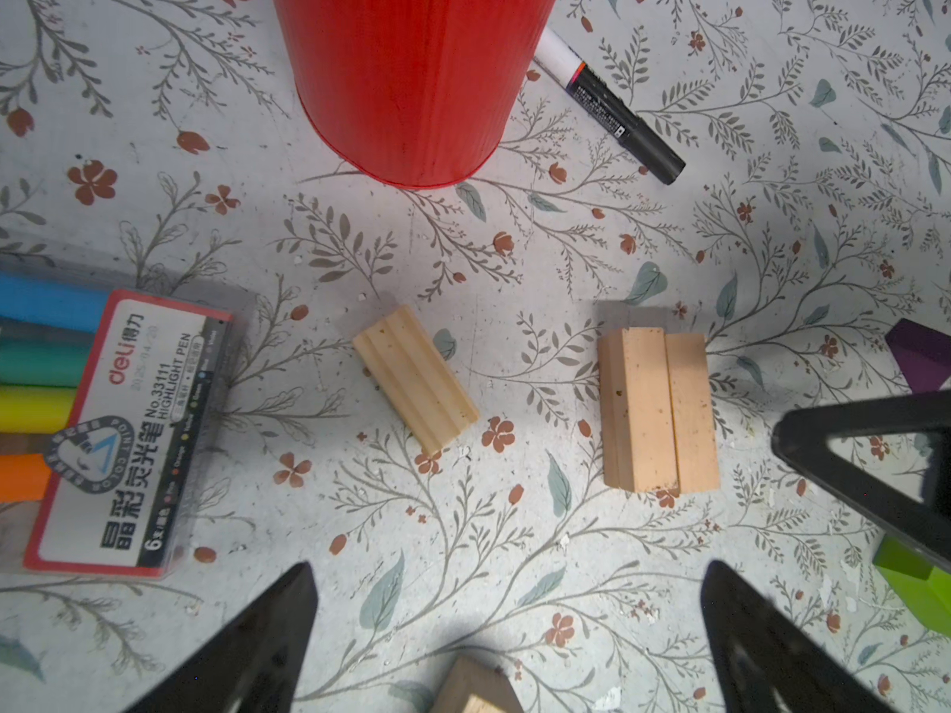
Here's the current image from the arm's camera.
1. To push the purple block located at (929, 355) closer to the grooved block located at (418, 382), which way in the camera image should the gripper shove it, left or right?
left
2. Counting everything to the gripper's right as seen by the camera, is the purple block located at (929, 355) one of the things counted?
yes
